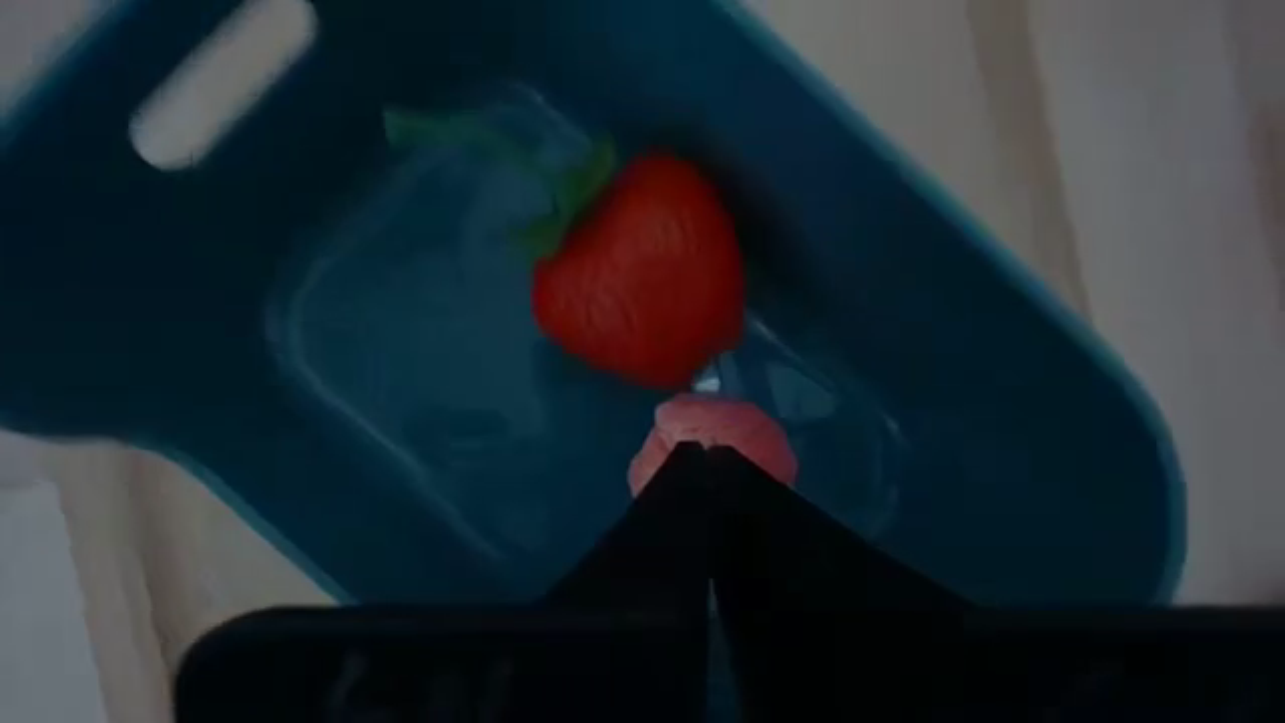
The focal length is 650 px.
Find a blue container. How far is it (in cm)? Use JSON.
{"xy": [266, 314], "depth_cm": 13.5}
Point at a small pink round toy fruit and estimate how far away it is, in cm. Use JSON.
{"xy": [711, 420], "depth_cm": 12.3}
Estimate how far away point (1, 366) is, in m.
0.094
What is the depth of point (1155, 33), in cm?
15.2
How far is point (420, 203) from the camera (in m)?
0.137
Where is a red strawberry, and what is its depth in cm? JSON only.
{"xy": [639, 282], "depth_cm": 11.6}
